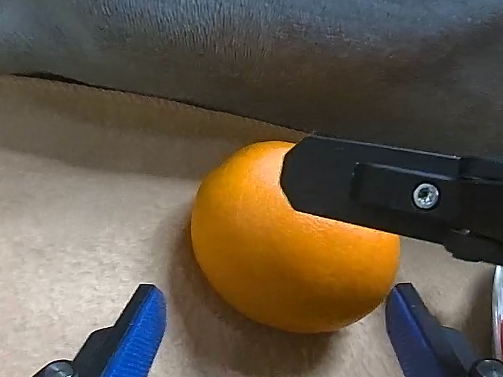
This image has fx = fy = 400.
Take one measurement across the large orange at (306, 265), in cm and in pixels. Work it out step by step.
Real size ~ 7.3 cm
Opposite edges: (206, 175), (364, 317)
Apparent size = sqrt((364 - 206)**2 + (317 - 175)**2) = 212 px
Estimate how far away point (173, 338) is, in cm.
13.2
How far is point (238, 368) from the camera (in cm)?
13.6
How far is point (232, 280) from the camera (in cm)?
12.5
